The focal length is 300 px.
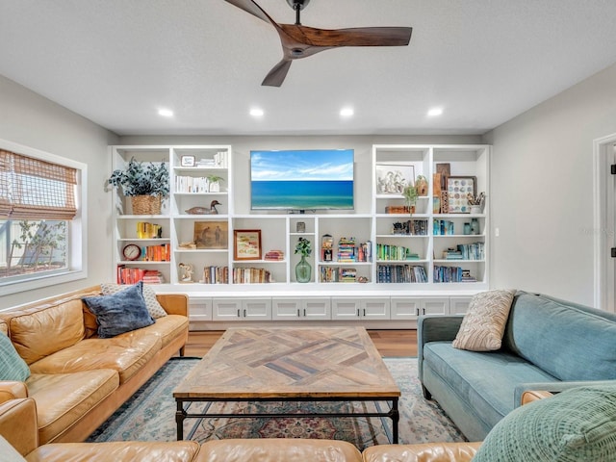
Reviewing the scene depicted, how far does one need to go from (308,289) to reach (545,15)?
348 centimetres

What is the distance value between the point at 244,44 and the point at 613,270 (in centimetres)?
354

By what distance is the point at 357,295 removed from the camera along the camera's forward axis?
3965 mm

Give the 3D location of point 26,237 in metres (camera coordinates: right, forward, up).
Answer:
(-2.75, 2.97, -0.06)

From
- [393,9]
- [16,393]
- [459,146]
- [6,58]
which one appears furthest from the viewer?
[459,146]

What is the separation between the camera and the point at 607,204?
8.61 feet

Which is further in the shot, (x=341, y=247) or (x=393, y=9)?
(x=341, y=247)

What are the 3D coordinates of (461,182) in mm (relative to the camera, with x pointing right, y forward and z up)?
(2187, 4340, 692)

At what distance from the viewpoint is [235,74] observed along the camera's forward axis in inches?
104

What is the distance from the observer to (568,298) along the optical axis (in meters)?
2.93

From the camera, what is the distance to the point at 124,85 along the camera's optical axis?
110 inches

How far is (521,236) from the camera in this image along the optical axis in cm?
360

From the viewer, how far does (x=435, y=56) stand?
2.35 metres

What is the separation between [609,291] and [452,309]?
158 centimetres

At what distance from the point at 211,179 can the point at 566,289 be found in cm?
425

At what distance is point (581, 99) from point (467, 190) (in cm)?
171

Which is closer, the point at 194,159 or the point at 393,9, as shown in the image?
the point at 393,9

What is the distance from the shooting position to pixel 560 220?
3.02 m

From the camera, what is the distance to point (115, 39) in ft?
7.00

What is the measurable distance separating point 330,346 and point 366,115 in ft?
8.69

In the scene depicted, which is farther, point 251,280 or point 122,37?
point 251,280

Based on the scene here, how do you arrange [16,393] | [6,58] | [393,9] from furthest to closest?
1. [6,58]
2. [393,9]
3. [16,393]

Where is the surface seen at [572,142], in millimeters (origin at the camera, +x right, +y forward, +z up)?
(2488, 2869, 829)
